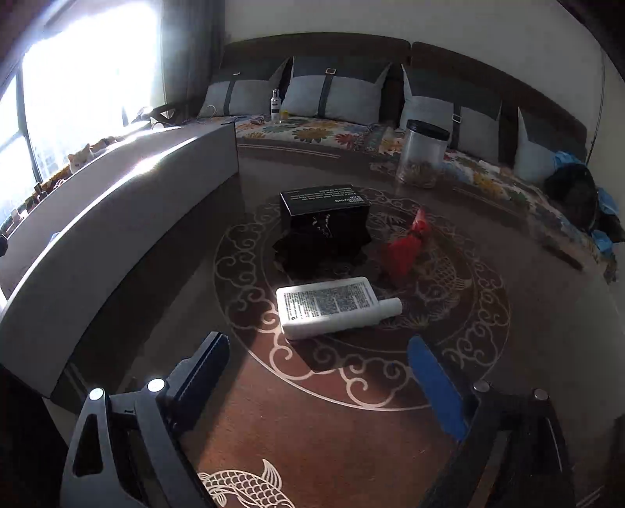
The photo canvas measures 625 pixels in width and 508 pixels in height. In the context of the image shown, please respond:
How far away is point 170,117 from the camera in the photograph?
1144 millimetres

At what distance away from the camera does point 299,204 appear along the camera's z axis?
269 millimetres

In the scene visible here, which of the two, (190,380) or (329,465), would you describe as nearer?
(190,380)

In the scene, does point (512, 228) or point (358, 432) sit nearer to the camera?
point (358, 432)

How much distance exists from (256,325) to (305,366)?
0.184ft

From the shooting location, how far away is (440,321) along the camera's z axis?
20.6 cm

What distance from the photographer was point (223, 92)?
113.9 centimetres

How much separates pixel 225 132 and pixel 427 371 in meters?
0.418

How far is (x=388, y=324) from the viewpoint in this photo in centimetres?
20.4

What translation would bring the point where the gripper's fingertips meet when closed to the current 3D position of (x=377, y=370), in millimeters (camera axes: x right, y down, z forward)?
(48, 45, 45)

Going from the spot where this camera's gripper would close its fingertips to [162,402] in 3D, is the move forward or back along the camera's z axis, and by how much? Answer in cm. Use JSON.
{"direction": "back", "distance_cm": 7.2}

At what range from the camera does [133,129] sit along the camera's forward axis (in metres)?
1.026

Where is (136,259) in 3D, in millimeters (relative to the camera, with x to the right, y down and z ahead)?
(-223, -10, 237)

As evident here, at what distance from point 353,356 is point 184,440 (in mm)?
150

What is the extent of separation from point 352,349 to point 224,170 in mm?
355

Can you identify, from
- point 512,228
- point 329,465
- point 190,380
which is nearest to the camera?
point 190,380

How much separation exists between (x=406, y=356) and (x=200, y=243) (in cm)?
25.6

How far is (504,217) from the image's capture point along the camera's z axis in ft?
1.202

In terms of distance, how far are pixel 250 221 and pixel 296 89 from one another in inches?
46.30

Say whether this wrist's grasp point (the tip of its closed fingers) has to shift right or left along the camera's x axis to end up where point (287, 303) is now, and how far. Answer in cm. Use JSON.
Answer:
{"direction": "left", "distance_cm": 2.4}

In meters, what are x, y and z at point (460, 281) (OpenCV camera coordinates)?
(0.167, 0.017, 0.242)

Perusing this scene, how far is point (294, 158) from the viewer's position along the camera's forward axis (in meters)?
0.467

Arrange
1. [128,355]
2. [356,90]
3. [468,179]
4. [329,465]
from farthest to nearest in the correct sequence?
[356,90] > [468,179] > [128,355] > [329,465]

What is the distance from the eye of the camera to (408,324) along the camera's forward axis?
20.4 centimetres

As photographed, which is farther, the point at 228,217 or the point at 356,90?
the point at 356,90

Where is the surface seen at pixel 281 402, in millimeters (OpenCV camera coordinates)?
(-25, 98, 154)

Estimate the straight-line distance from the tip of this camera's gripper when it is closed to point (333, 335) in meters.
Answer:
0.070
